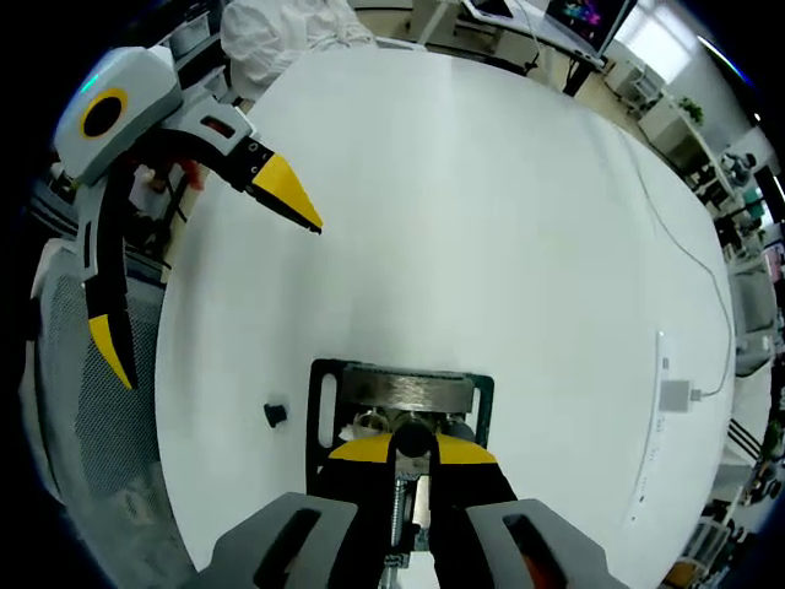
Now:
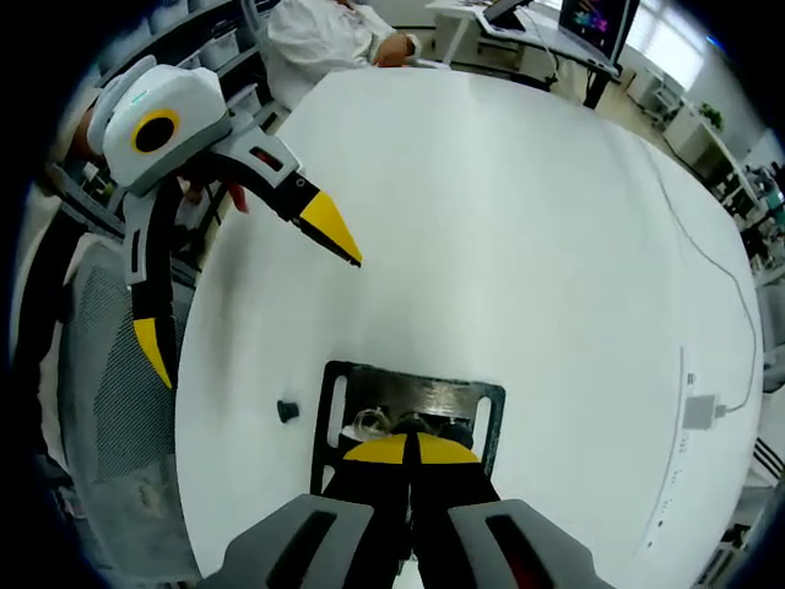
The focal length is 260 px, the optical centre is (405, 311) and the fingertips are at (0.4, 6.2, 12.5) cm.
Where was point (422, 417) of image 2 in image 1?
[419, 415]
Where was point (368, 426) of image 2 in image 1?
[364, 426]
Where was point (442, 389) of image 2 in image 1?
[437, 385]
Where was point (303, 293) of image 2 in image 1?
[278, 286]
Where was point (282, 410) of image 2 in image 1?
[270, 413]
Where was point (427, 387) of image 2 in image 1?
[421, 384]
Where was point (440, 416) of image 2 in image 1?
[437, 413]
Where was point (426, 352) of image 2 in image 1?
[412, 346]
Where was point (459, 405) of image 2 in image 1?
[454, 400]
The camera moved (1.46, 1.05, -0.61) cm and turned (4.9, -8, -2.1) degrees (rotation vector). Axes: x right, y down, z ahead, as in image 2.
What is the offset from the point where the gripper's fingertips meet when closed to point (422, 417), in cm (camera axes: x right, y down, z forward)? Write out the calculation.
Same point in image 1: (419, 415)
Lens distortion: small
Corrected for the turn = (419, 415) rotated by (-4.9, 8, 2.1) degrees = (453, 445)
Shift in x = 453 − 422 = 31 px
Pixels from centre = 453 − 405 = 48 px
Depth = (focal length × move right − pixels from centre × move ahead) ÷ shift = (260 × 1.46 − 48 × (-0.61)) ÷ 31 = (379.6 − (-29.28)) ÷ 31 = 408.88 ÷ 31 = 13.2 cm
Right of the camera ≈ 0.9 cm
Down from the camera ≈ 5.7 cm
Offset = (right, down, depth) − fingertips = (0.9, 5.7, 13.2) − (0.4, 6.2, 12.5) = (0.5, -0.5, 0.7) cm
Would the fingertips close on that exact spot? maybe
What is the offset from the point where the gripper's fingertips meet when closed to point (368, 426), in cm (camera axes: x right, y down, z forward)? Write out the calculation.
Same point in image 1: (364, 426)
Lens distortion: small
Corrected for the turn = (364, 426) rotated by (-4.9, 8, 2.1) degrees = (395, 451)
Shift in x = 395 − 368 = 27 px
Pixels from centre = 395 − 405 = -10 px
Depth = (focal length × move right − pixels from centre × move ahead) ÷ shift = (260 × 1.46 − (-10) × (-0.61)) ÷ 27 = (379.6 − 6.1) ÷ 27 = 373.5 ÷ 27 = 13.8 cm
Right of the camera ≈ -2.2 cm
Down from the camera ≈ 6.6 cm
Offset = (right, down, depth) − fingertips = (-2.2, 6.6, 13.8) − (0.4, 6.2, 12.5) = (-2.6, 0.4, 1.3) cm
Would the fingertips close on that exact spot? maybe
